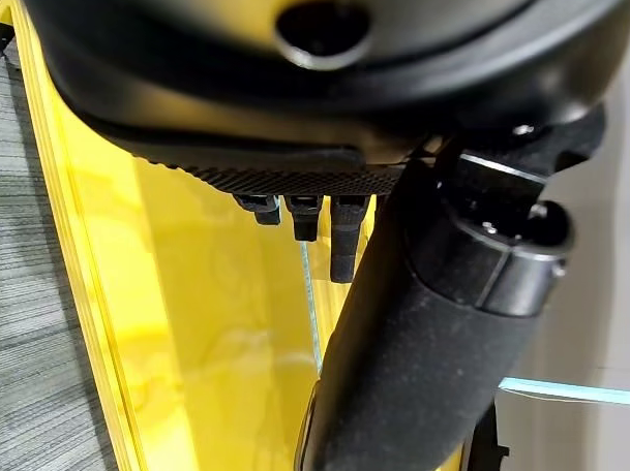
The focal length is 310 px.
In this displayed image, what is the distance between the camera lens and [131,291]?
1.508 ft

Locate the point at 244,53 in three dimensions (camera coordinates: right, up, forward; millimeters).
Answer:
(-11, 29, 52)

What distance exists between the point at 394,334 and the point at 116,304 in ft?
1.56

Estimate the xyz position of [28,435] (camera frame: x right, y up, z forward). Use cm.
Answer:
(-44.6, -31.2, 48.9)

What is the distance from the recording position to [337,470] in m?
0.08

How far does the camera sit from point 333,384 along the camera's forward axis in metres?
0.09

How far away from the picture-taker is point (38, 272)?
52.2 centimetres

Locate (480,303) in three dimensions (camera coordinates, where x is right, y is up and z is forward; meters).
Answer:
(0.032, -0.013, 0.059)

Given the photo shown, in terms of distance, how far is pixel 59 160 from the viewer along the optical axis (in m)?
0.41

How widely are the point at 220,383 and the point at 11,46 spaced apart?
2.027 ft

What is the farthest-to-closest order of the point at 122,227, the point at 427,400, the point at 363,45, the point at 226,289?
the point at 226,289
the point at 122,227
the point at 427,400
the point at 363,45

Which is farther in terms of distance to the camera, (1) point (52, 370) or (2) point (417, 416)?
(1) point (52, 370)

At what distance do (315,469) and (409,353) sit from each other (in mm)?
46

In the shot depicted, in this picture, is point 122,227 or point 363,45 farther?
point 122,227

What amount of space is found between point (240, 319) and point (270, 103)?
61.0cm

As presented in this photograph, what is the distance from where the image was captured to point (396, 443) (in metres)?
0.08

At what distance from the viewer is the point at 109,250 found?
0.44m

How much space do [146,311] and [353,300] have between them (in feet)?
1.57

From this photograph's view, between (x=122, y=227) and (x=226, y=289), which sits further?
(x=226, y=289)

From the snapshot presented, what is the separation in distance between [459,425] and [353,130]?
0.07 meters

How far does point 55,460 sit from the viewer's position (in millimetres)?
512

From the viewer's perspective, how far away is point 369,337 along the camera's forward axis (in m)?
0.07

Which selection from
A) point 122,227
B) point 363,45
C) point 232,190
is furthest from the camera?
point 122,227
